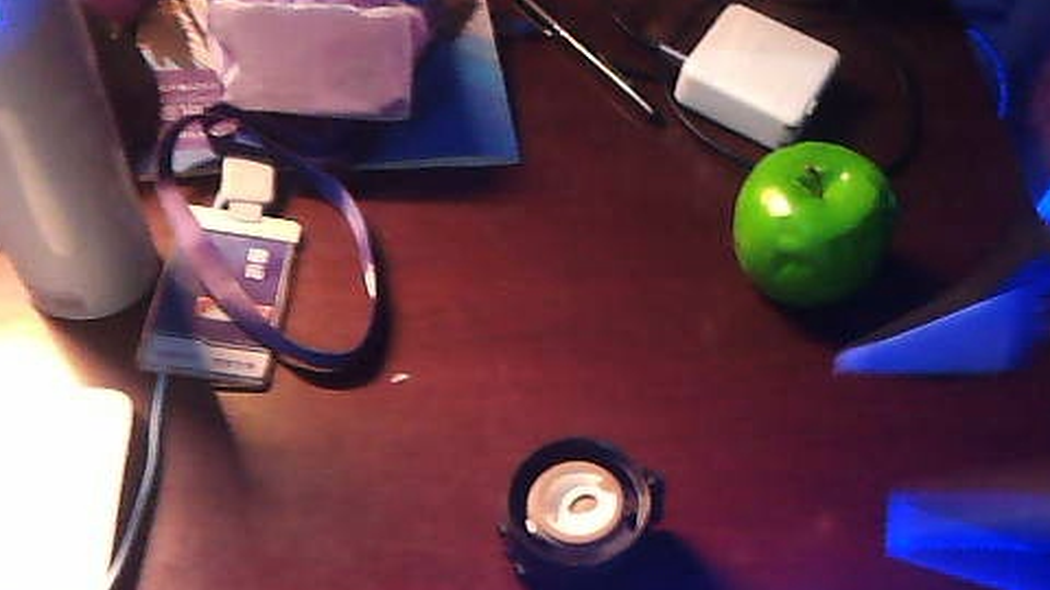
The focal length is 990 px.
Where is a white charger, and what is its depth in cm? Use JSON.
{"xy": [753, 75], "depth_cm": 59.8}
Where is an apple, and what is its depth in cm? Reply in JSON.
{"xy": [817, 206], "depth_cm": 49.1}
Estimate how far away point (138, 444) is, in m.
0.454
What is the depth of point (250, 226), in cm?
52.4
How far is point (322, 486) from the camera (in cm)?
45.6
